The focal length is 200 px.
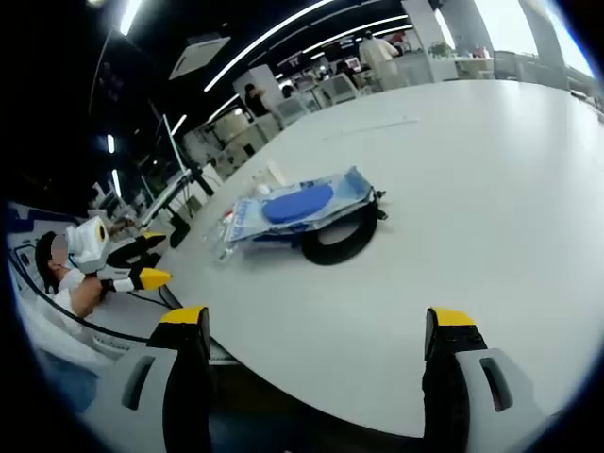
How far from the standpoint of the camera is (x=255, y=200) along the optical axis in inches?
13.21

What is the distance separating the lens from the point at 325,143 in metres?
0.553

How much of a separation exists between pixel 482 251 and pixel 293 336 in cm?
20.8

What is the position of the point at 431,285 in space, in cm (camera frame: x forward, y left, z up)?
(15.1, -10.8, -5.9)

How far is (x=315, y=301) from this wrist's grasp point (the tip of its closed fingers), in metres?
0.078

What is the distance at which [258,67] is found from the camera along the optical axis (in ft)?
13.674

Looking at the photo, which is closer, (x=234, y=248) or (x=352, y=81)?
(x=234, y=248)

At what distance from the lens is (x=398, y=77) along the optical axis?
122.0 centimetres

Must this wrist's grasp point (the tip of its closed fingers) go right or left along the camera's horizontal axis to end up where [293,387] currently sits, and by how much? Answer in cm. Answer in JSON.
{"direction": "left", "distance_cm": 2.9}

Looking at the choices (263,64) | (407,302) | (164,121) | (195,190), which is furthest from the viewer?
(263,64)

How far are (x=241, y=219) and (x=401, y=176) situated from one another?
26.0 centimetres

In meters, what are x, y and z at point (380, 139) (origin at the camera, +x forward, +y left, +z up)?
(0.418, -0.159, 0.189)

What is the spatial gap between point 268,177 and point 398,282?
333 mm

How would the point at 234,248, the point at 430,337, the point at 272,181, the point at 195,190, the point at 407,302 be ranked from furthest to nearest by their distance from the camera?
the point at 195,190, the point at 272,181, the point at 234,248, the point at 407,302, the point at 430,337

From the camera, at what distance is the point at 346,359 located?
0.455ft

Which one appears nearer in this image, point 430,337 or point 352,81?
point 430,337

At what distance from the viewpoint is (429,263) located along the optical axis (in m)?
0.167

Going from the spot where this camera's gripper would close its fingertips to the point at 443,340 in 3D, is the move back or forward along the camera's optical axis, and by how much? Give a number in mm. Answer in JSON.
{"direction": "back", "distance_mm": 68}

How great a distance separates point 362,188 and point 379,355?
0.619ft

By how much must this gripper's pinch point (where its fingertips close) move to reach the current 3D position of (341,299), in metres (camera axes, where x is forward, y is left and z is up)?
(0.060, -0.017, -0.023)

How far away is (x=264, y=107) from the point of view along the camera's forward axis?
3.293 meters

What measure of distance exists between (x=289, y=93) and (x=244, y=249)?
3.261 m

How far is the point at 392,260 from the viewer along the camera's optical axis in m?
0.193

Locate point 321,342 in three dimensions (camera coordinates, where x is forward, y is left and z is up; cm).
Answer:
(16.1, -0.8, -11.3)

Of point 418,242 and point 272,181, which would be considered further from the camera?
point 272,181

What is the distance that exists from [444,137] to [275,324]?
42.7cm

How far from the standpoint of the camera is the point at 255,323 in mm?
209
